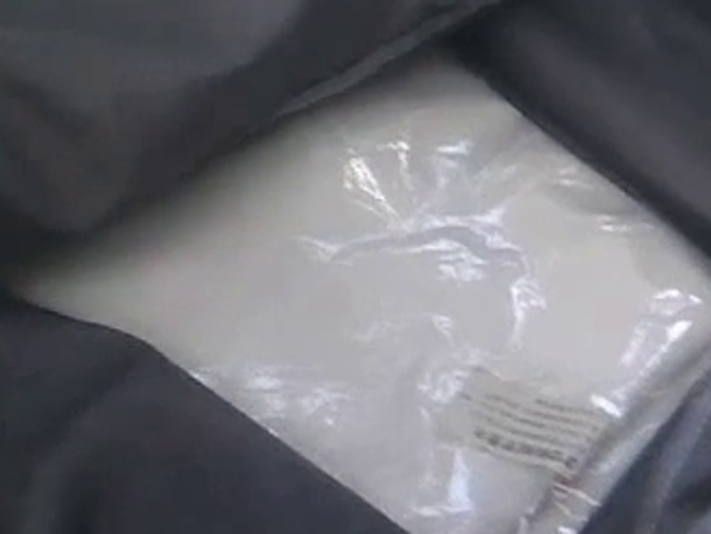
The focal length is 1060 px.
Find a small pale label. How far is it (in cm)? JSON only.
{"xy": [504, 418], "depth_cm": 34.1}
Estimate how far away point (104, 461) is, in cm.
25.6
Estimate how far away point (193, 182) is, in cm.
38.2
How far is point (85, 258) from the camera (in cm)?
35.5
